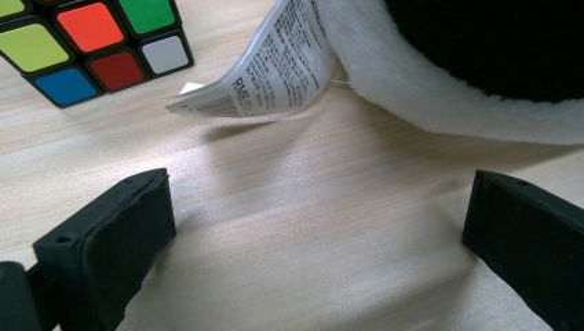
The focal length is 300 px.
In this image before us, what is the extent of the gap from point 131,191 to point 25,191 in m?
0.065

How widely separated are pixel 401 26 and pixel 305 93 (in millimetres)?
47

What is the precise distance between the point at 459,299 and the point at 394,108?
6.0 cm

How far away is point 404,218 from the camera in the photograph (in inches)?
3.91

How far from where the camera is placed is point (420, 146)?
0.364ft

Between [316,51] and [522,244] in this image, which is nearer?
[522,244]

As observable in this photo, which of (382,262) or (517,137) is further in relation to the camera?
(382,262)

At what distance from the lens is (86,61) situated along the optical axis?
0.348 ft

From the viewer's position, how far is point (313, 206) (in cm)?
10.1

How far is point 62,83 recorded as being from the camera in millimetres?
109

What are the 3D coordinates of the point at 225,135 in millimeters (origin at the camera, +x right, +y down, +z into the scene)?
(-25, -11, 113)

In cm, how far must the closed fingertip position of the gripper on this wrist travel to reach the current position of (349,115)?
3.0

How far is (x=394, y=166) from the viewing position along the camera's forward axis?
10.8 cm

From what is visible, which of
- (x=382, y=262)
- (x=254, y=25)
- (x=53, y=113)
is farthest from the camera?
(x=254, y=25)

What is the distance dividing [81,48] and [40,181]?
0.160ft

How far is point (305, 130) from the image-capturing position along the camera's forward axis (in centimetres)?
11.4

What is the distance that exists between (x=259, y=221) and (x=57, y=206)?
7.0 centimetres

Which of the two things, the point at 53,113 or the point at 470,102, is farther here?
the point at 53,113

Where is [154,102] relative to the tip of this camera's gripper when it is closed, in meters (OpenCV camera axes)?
(-0.065, -0.033, 0.007)

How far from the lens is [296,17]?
95 mm

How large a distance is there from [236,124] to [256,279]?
0.186 feet

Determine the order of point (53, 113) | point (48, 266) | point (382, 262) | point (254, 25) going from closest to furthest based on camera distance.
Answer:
1. point (48, 266)
2. point (382, 262)
3. point (53, 113)
4. point (254, 25)

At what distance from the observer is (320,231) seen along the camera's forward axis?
0.097 metres

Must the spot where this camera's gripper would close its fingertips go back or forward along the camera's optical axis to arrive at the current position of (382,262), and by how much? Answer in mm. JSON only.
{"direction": "back", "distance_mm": 20}

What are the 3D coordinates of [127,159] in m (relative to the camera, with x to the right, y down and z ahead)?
(-0.060, -0.002, 0.109)

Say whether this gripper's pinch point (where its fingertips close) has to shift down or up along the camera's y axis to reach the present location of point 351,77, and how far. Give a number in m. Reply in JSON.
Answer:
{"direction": "up", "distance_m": 0.032}

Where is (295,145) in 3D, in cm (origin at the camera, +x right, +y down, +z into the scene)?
(0.1, -0.7, 11.1)
